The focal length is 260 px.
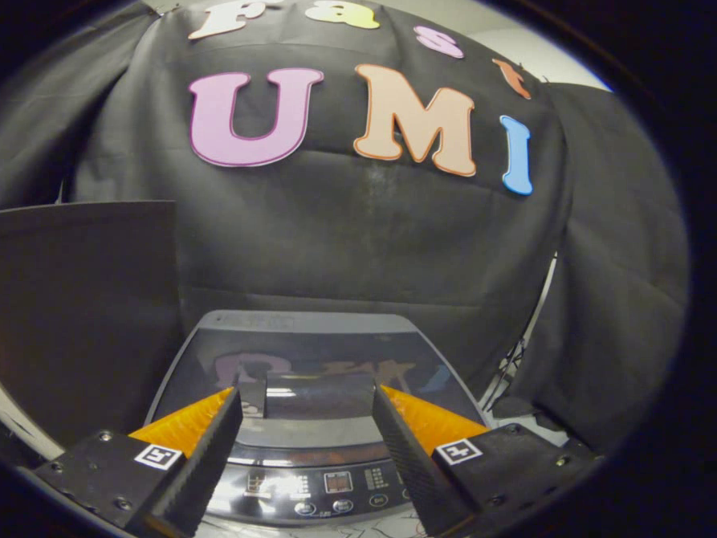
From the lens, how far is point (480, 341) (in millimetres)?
787

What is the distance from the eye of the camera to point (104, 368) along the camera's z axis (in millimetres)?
110

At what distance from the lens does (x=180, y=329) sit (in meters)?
0.311

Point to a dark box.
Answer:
[65,307]

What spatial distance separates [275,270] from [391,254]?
0.264 meters

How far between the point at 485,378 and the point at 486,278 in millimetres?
540

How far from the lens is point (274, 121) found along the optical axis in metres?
0.452

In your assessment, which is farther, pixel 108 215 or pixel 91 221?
pixel 108 215

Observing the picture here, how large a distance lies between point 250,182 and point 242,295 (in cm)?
28.8

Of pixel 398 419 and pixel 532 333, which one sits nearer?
pixel 398 419

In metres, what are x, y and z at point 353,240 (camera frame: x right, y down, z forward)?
(-0.009, -0.071, 0.572)

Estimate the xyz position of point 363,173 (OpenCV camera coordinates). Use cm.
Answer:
(1.7, -23.5, 53.1)

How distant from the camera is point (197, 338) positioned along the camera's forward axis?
30.5 cm

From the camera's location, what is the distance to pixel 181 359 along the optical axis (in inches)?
10.24

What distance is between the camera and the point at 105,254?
0.125 meters

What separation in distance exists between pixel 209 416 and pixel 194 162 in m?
0.562

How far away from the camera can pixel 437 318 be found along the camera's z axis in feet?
2.269

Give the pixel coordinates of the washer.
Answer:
(315, 436)

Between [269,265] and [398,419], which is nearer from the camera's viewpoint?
[398,419]
